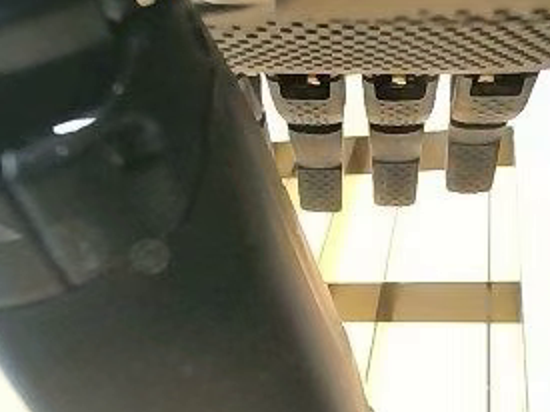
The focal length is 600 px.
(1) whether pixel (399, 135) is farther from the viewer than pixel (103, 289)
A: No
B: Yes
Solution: B
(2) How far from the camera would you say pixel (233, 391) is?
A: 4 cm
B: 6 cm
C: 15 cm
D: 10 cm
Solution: B
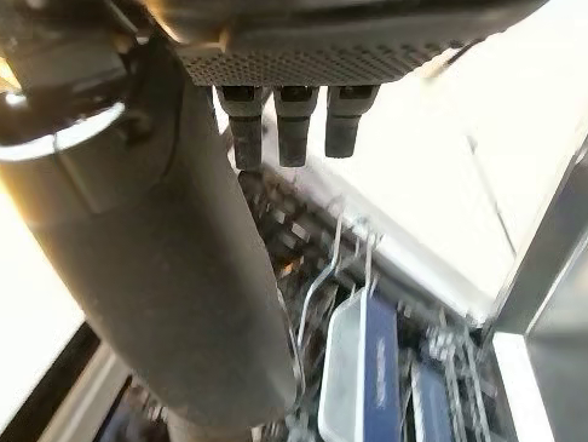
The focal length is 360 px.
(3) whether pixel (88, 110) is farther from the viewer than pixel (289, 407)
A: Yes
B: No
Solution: B
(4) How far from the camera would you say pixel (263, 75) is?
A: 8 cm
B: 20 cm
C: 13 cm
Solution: A
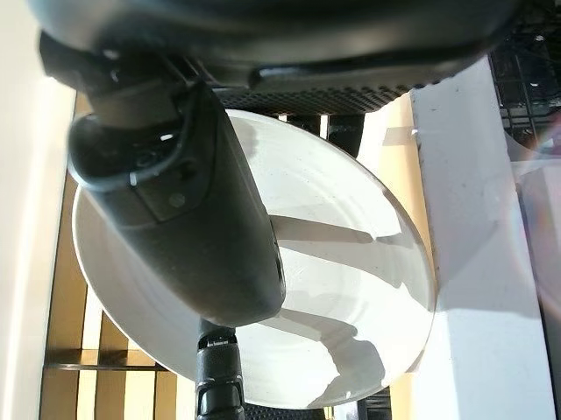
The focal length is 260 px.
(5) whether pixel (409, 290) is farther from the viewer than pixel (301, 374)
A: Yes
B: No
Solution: B
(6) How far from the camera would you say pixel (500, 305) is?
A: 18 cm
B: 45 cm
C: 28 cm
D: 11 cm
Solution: D
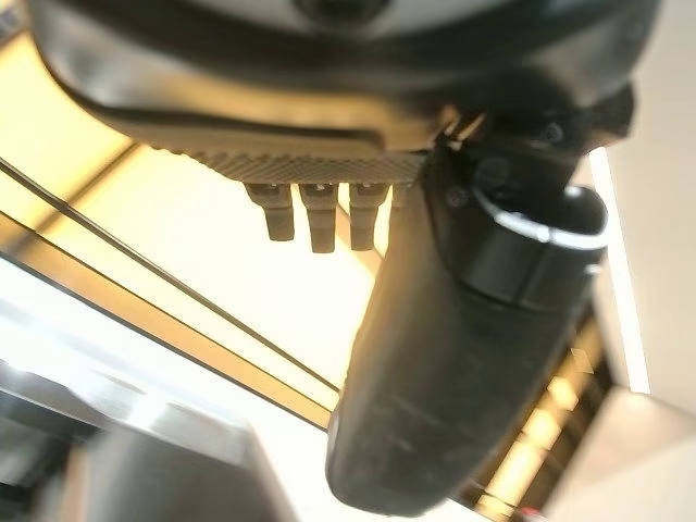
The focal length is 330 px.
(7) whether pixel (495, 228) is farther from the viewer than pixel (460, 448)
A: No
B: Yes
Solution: A
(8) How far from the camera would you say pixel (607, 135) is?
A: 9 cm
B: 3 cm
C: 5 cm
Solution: C
